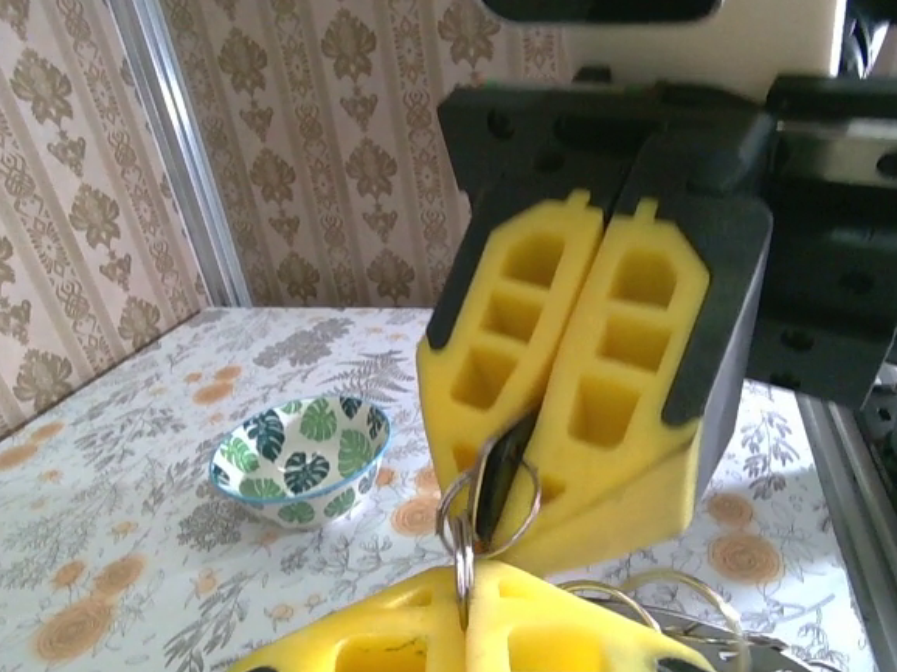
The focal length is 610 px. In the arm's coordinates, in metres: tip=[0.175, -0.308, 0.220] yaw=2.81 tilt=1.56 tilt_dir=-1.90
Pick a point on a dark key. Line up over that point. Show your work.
Dark key: pixel (497, 471)
Going straight down, the gripper lands: below the picture
Error right in the picture ≈ 0.007 m
Error up in the picture ≈ 0.013 m
Picture right, in the arm's axes = (cos(yaw), sin(yaw)) = (cos(2.81), sin(2.81)) = (-0.946, 0.326)
Picture up, in the arm's axes = (-sin(yaw), cos(yaw)) = (-0.326, -0.946)
Move = error right × picture right + error up × picture up = 0.007 × (-0.946, 0.326) + 0.013 × (-0.326, -0.946) = (-0.011, -0.010) m
New position = tip + move = (0.175, -0.308) + (-0.011, -0.010) = (0.164, -0.318) m
Distance to move = √((-0.011)² + (-0.010)²) = 0.015 m
Already lined up (within 0.02 m)? 0.015 < 0.02, so yes
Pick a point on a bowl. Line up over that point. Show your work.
Bowl: pixel (303, 453)
Going straight down, the gripper lands: below the picture
Error right in the picture ≈ -0.146 m
Error up in the picture ≈ 0.317 m
Picture right, in the arm's axes = (cos(yaw), sin(yaw)) = (cos(2.81), sin(2.81)) = (-0.946, 0.326)
Picture up, in the arm's axes = (-sin(yaw), cos(yaw)) = (-0.326, -0.946)
Move = error right × picture right + error up × picture up = -0.146 × (-0.946, 0.326) + 0.317 × (-0.326, -0.946) = (0.035, -0.347) m
New position = tip + move = (0.175, -0.308) + (0.035, -0.347) = (0.210, -0.655) m
Distance to move = √(0.035² + (-0.347)²) = 0.349 m
Already lined up (within 0.02 m)? 0.349 ≥ 0.02, so no
